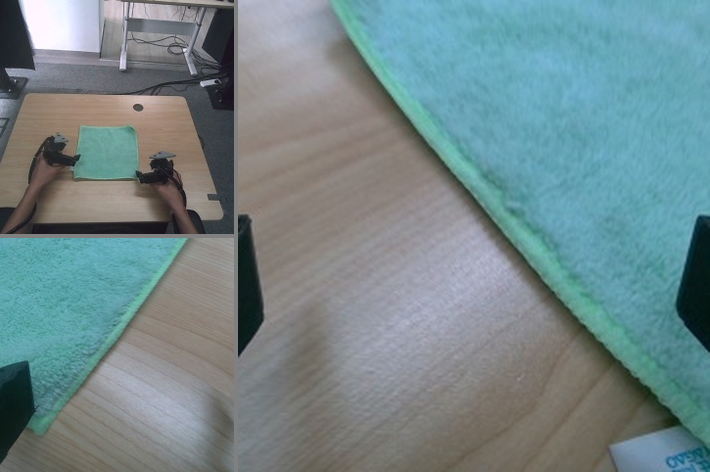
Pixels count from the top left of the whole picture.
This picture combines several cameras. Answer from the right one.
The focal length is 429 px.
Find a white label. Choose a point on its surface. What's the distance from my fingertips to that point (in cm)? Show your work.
Where the fingertips would meet: pixel (461, 217), depth ≈ 10.8 cm
White label: pixel (659, 453), depth ≈ 10.2 cm
Forward = object depth - fingertip depth = 10.2 - 10.8 = -0.6 cm
Right of the fingertips ≈ 4.8 cm
Down from the fingertips ≈ 5.7 cm
Straight-line distance = sqrt(forward^2 + right^2 + down^2) = sqrt((-0.6)^2 + 4.8^2 + 5.7^2) = 7.5 cm
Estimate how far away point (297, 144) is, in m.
0.141
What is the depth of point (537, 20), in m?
0.168
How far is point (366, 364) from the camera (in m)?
0.111
